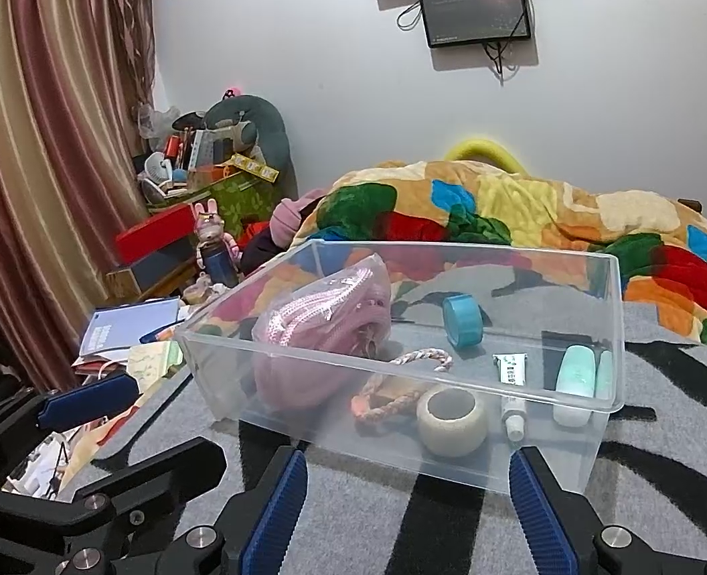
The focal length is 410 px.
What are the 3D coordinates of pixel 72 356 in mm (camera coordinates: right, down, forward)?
(-1285, 246, 1547)

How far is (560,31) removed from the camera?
1207 millimetres

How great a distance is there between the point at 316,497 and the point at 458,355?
0.487ft

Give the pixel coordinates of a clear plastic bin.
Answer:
(604,311)

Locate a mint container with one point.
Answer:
(574, 385)

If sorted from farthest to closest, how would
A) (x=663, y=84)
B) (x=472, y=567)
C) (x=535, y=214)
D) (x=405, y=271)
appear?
1. (x=663, y=84)
2. (x=535, y=214)
3. (x=405, y=271)
4. (x=472, y=567)

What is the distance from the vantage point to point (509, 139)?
4.991 feet

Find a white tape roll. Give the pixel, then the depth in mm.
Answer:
(452, 422), 170 mm

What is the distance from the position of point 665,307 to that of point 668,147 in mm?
1272

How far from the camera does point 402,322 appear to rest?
1.160ft

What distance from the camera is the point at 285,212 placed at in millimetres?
1088

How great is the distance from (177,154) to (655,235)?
2017 mm

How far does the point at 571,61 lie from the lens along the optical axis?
1.251 metres

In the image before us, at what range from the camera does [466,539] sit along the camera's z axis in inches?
6.23

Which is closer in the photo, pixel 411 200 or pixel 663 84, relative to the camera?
pixel 411 200

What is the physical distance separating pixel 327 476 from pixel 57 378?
181.1 cm

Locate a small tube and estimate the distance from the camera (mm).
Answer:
(512,389), 147 mm

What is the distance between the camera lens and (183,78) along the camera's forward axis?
6.384 feet

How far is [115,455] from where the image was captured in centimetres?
26.4

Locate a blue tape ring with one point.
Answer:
(462, 322)

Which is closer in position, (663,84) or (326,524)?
(326,524)

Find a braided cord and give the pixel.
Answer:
(397,395)

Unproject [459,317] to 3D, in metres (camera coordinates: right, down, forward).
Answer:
(0.073, 0.020, 0.281)
